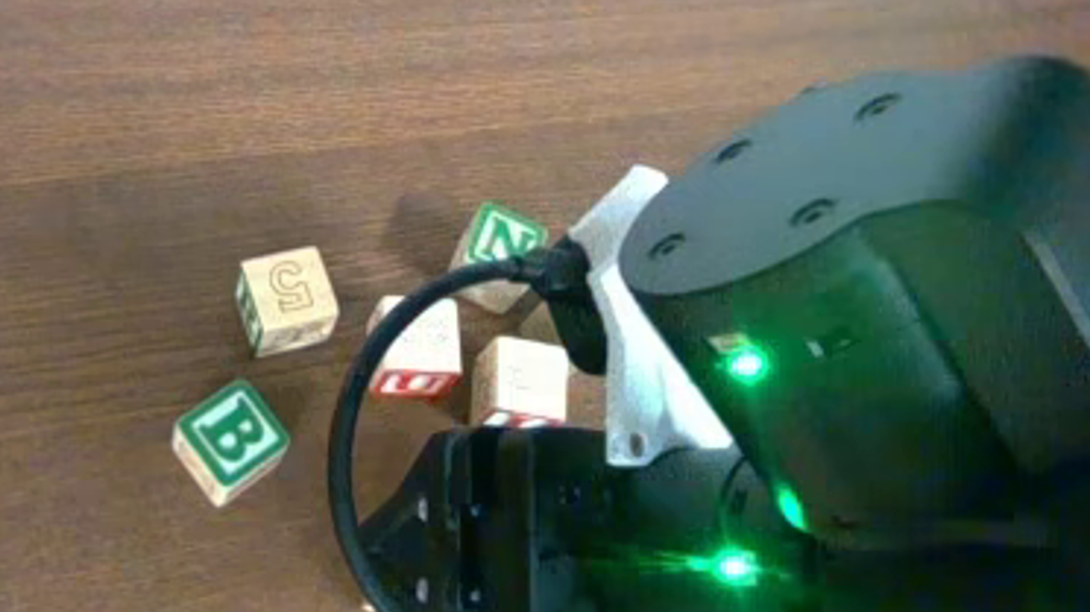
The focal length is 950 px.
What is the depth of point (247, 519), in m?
0.354
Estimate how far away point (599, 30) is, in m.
0.493
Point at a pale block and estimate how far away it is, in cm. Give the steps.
Position in the image: (282, 303)
Endpoints: (271, 256), (301, 348)
Apparent size = √((301 - 271)² + (348 - 256)²) = 97 px
Physical size ≈ 3.7 cm
Distance from the camera = focal length × physical size / apparent size = 950 × 3.7 / 97 = 36.2 cm
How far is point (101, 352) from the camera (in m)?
0.363
